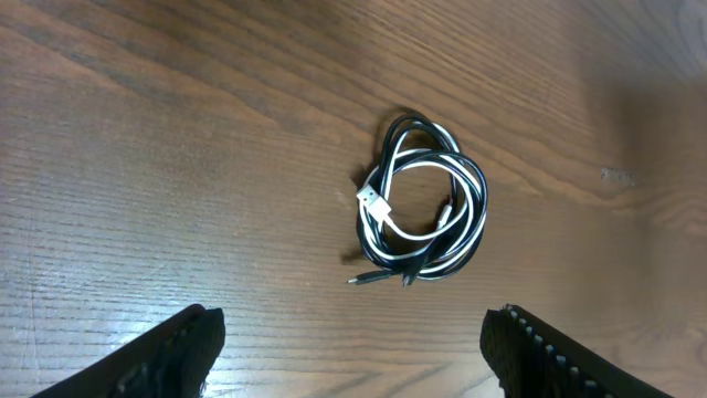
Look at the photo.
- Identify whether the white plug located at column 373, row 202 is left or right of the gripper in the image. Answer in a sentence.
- In this image, the white plug located at column 373, row 202 sits on the gripper's right.
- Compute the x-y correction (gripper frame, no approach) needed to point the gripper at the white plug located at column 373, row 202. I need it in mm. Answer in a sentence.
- It's 13 mm to the right and 41 mm down in the gripper's frame.
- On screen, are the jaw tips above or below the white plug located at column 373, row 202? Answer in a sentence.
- The jaw tips appear below the white plug located at column 373, row 202 in the image.
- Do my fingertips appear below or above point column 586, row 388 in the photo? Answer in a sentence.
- The fingertips appear above point column 586, row 388 in the photo.
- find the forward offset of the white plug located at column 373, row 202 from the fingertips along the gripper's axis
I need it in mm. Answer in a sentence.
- Depth-wise, along the approach, the white plug located at column 373, row 202 lies in front of the fingers by 155 mm.
